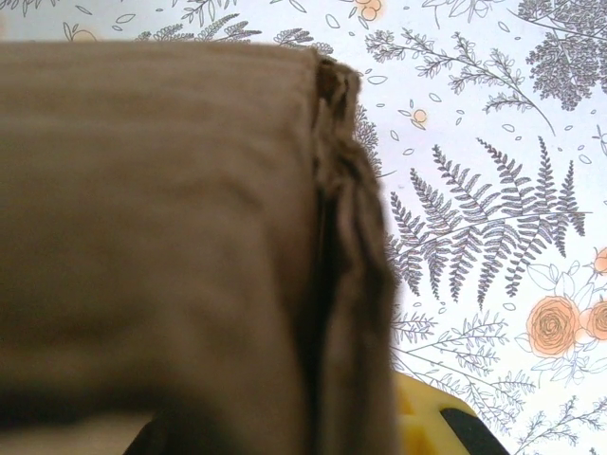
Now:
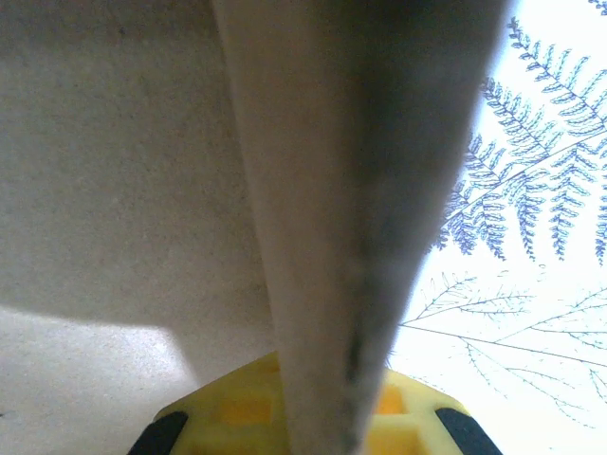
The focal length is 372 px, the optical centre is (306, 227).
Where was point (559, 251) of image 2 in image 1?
[454, 295]
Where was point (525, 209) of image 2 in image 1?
[435, 264]
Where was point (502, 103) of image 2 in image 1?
[425, 194]
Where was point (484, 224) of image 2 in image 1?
[407, 269]
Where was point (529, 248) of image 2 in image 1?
[435, 290]
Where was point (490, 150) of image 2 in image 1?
[415, 222]
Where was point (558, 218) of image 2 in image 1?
[455, 272]
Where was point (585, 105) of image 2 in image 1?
[476, 203]
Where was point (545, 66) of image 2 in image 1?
[453, 176]
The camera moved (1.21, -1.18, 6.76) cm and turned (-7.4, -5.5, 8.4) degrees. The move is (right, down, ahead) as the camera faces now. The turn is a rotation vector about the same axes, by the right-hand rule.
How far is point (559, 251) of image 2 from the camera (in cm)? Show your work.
In image 1: (454, 295)
Lens distortion: small
Without the rotation = (454, 295) rotated by (7.4, 5.5, -8.4) degrees = (500, 223)
Parallax in x = 500 − 559 = -59 px
Pixels from centre = 500 − 306 = 194 px
Depth = (focal length × move right − pixels from centre × move ahead) ÷ parallax = (372 × 1.21 − 194 × 6.76) ÷ (-59) = (450.12 − 1311.44) ÷ (-59) = -861.32 ÷ (-59) = 14.6 cm
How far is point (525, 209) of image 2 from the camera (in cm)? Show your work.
In image 1: (435, 264)
Lens distortion: small
Without the rotation = (435, 264) rotated by (7.4, 5.5, -8.4) degrees = (477, 194)
Parallax in x = 477 − 525 = -48 px
Pixels from centre = 477 − 306 = 171 px
Depth = (focal length × move right − pixels from centre × move ahead) ÷ parallax = (372 × 1.21 − 171 × 6.76) ÷ (-48) = (450.12 − 1155.96) ÷ (-48) = -705.84 ÷ (-48) = 14.7 cm
